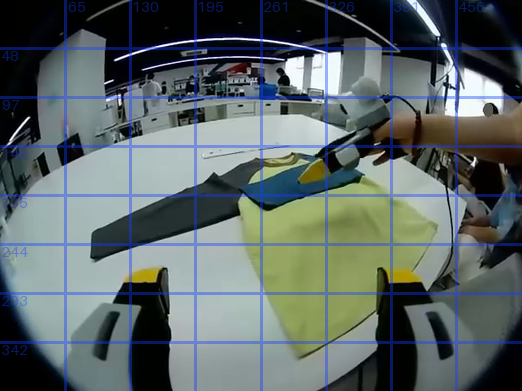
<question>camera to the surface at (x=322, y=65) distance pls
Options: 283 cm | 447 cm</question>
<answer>447 cm</answer>
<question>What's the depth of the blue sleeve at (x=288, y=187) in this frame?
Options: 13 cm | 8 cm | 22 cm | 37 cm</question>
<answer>37 cm</answer>
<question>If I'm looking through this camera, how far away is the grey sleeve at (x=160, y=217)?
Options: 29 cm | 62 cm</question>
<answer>29 cm</answer>
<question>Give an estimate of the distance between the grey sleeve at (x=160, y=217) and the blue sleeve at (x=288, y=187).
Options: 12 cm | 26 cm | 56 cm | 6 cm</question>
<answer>26 cm</answer>
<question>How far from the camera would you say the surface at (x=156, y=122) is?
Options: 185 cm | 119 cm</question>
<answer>185 cm</answer>
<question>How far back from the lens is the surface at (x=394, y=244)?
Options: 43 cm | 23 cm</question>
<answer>23 cm</answer>
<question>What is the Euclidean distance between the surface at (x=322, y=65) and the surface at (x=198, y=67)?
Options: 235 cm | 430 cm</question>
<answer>430 cm</answer>
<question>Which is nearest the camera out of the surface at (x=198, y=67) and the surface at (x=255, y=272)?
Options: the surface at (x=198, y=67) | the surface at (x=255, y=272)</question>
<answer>the surface at (x=255, y=272)</answer>
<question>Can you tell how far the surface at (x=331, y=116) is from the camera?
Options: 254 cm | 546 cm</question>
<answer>254 cm</answer>
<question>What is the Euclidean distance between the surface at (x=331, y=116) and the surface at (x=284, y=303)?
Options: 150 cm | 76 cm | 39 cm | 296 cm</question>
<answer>296 cm</answer>
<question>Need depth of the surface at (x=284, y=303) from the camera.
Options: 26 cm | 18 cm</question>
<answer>18 cm</answer>
